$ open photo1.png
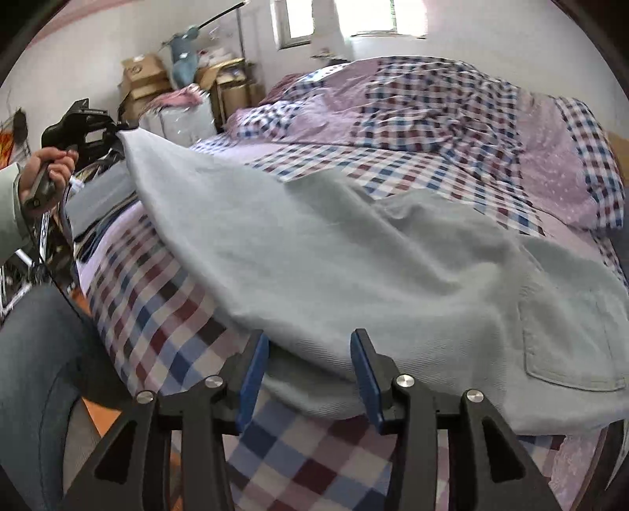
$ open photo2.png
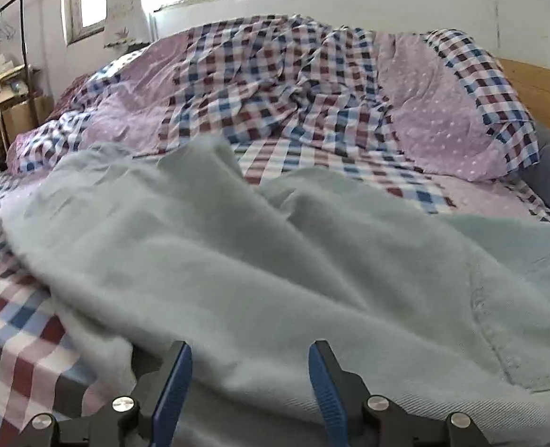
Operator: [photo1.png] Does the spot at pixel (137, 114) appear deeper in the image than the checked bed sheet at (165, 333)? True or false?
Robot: true
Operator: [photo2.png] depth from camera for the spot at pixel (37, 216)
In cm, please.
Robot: 30.6cm
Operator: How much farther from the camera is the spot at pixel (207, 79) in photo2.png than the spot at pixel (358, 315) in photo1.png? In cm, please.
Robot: 49.3cm
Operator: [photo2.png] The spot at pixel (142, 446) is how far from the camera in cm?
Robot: 5.1cm
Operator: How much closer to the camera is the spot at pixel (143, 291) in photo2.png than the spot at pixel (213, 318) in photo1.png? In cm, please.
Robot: 5.4cm
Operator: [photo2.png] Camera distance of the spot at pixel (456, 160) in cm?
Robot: 53.5cm
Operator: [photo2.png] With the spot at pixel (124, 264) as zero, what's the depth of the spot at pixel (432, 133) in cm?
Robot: 38.1cm
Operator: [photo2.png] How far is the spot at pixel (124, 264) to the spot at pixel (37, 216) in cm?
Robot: 25.0cm
